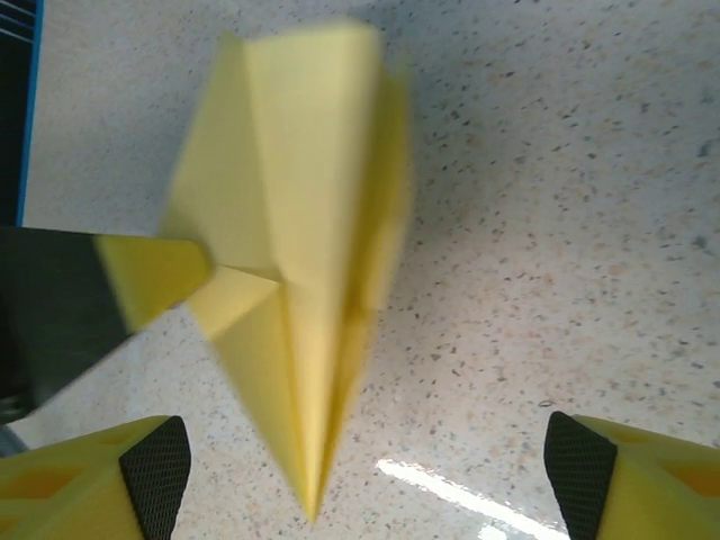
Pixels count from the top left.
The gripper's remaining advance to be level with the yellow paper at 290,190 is 9.9 centimeters.
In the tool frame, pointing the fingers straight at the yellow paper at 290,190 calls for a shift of 2.9 centimeters left and 2.6 centimeters up.
